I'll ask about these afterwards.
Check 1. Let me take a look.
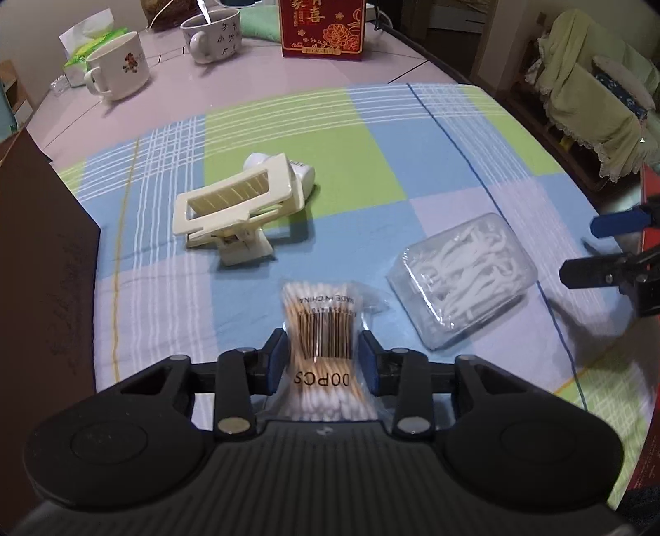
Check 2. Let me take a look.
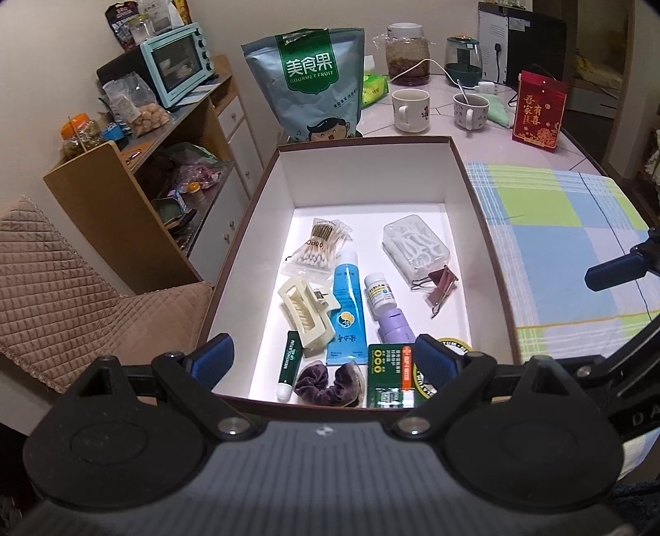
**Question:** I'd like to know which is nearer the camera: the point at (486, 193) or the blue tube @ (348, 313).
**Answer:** the blue tube @ (348, 313)

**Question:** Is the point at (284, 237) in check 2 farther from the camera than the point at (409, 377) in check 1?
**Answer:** yes

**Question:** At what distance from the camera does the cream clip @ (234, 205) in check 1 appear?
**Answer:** 18.0 centimeters

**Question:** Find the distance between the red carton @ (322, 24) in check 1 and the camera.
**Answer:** 29.7 centimeters

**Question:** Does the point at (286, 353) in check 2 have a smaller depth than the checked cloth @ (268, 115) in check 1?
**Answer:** no

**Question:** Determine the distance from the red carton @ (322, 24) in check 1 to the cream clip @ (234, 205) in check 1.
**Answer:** 28.9 centimeters

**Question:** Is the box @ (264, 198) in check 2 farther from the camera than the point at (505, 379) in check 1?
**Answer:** yes

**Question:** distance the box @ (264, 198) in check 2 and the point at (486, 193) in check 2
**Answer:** 35.8 centimeters

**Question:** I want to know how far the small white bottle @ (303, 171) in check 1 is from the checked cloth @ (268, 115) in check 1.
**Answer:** 11.8 centimeters

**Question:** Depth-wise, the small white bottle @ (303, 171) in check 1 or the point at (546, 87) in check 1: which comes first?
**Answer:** the small white bottle @ (303, 171) in check 1

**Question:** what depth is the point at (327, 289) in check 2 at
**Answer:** 35.8 centimeters

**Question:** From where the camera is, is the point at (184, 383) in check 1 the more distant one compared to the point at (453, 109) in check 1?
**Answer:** no

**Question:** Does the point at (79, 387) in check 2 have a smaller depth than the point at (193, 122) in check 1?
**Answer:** yes

